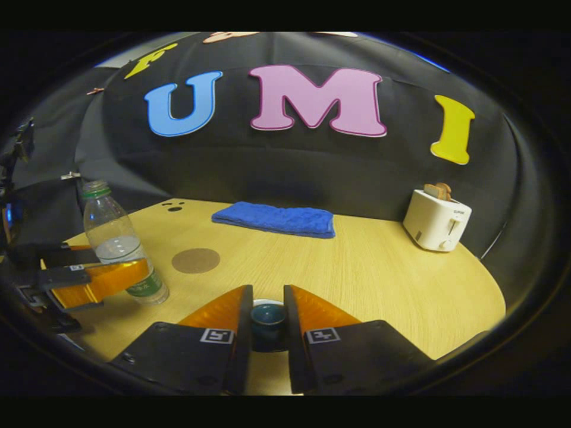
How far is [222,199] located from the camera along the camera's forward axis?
69.0 cm

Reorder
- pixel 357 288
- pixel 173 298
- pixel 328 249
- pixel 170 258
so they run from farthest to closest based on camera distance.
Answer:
pixel 328 249, pixel 170 258, pixel 357 288, pixel 173 298

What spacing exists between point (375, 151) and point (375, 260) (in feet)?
1.131

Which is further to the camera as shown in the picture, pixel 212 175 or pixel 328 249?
pixel 212 175

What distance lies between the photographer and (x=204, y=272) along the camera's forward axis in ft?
1.033

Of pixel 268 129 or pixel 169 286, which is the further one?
pixel 268 129

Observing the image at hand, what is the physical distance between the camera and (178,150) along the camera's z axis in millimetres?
587

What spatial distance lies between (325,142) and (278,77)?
26.7 centimetres

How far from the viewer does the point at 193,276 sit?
0.300m

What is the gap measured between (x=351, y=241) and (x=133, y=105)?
39.57 inches

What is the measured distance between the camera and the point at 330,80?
39.9 centimetres

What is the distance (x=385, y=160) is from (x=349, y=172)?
4.88 inches

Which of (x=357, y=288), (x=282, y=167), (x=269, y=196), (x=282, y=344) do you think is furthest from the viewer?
(x=269, y=196)

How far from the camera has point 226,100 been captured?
0.473 meters

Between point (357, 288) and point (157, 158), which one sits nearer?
point (357, 288)

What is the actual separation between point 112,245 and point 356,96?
63.2 centimetres

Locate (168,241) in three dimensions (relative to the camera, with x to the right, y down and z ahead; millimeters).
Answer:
(-289, 76, 404)

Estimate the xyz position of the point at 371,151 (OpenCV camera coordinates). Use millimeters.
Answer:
(257, -209, 493)

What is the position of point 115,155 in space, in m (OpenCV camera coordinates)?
(-0.810, -0.338, 0.601)

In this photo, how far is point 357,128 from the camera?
46.3 cm

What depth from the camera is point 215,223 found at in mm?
528

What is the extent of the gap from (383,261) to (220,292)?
1.130ft

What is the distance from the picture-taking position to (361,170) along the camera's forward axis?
0.535 m
